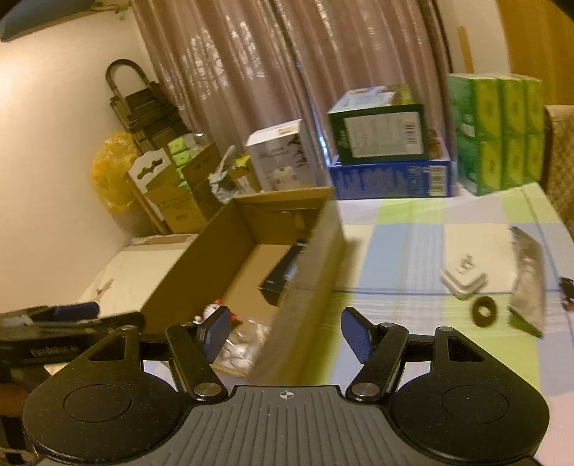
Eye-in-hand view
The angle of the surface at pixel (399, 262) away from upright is 90°.
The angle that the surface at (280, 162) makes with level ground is 90°.
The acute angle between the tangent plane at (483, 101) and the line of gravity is 3°.
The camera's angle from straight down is 56°.
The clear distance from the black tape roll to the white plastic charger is 0.5 inches.
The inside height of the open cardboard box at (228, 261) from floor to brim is 4.8 inches.
